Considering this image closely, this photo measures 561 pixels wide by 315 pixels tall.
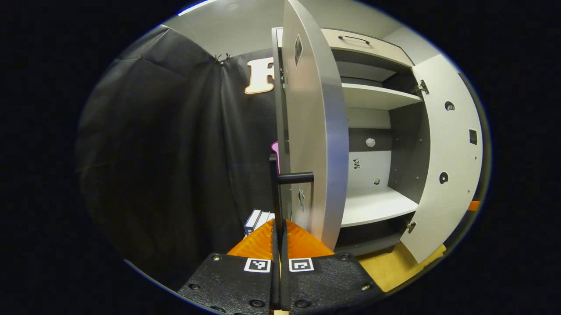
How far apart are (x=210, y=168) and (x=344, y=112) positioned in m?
0.726

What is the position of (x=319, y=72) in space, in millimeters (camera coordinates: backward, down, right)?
(-73, -65, 25)

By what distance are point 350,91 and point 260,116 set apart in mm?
502

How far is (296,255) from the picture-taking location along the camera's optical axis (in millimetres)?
70

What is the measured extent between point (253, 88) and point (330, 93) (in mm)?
761

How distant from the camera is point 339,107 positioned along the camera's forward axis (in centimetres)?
7.7

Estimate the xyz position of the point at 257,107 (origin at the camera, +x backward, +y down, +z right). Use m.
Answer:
(-0.704, -0.315, -0.127)

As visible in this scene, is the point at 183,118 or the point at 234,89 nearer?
the point at 183,118

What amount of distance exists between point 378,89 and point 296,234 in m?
0.440

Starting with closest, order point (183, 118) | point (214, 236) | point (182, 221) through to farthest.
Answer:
point (182, 221) → point (183, 118) → point (214, 236)

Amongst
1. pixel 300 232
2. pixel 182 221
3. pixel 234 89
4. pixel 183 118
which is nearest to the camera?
pixel 300 232

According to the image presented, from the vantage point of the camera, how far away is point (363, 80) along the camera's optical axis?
1.566ft

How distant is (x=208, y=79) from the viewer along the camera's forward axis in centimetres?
61.4

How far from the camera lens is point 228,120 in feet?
2.419

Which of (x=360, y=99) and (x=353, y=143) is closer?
(x=360, y=99)

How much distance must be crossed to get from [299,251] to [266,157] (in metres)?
0.676

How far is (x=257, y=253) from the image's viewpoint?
0.233ft

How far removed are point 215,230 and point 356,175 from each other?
784mm

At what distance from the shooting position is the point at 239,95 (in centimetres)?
70.8

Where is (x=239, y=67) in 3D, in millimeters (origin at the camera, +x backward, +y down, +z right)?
(-680, -659, -266)

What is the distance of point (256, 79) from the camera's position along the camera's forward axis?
2.221 ft

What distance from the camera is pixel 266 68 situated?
65.7 cm

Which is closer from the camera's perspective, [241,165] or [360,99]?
[360,99]
